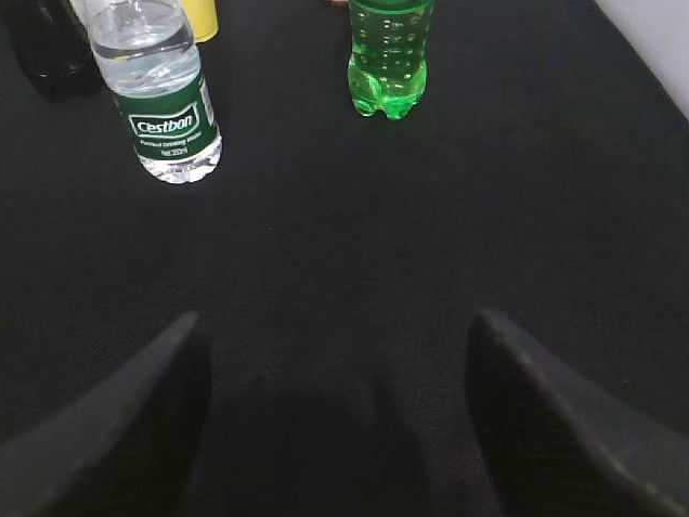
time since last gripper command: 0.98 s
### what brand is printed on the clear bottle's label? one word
Cestbon

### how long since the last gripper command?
It's been 0.98 s since the last gripper command.

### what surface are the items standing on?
A flat black surface

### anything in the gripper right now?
No, there's nothing between the jaws.

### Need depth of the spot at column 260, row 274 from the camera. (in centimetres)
About 30.8cm.

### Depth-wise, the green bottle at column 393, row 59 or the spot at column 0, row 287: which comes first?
It looks like the spot at column 0, row 287 is nearer.

